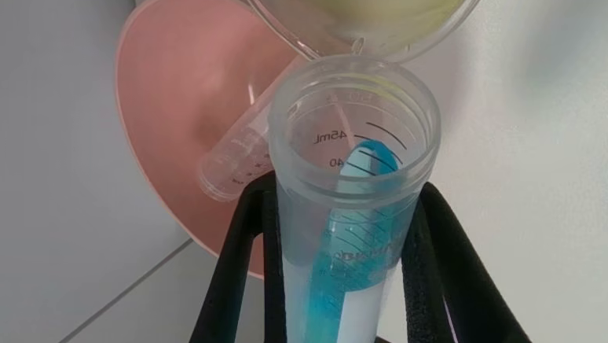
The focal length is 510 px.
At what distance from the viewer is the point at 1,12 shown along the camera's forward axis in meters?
0.270

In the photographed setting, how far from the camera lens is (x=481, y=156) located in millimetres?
260

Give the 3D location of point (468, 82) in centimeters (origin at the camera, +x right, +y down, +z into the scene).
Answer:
(7.8, -4.2, 24.6)

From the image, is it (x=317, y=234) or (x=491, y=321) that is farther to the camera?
(x=317, y=234)

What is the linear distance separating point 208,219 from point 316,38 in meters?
0.165

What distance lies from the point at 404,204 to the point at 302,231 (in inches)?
0.90

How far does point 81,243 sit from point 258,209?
11.13 inches

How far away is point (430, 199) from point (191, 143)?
213 mm

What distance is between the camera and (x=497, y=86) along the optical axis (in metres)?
0.239

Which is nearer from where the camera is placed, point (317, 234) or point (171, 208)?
point (317, 234)

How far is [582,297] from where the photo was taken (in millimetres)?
263

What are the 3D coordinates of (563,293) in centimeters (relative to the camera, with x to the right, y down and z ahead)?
(13.9, 6.6, 26.9)

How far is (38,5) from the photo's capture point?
0.941ft

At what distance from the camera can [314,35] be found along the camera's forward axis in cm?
15.9

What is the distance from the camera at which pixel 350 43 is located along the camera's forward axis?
15.7 cm

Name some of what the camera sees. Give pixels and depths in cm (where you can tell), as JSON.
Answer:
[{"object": "empty clear tube", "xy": [232, 157]}, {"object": "pink bowl", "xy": [167, 86], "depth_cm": 28.6}]

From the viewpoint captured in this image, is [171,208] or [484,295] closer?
[484,295]

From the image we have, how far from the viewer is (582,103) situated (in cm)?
22.0
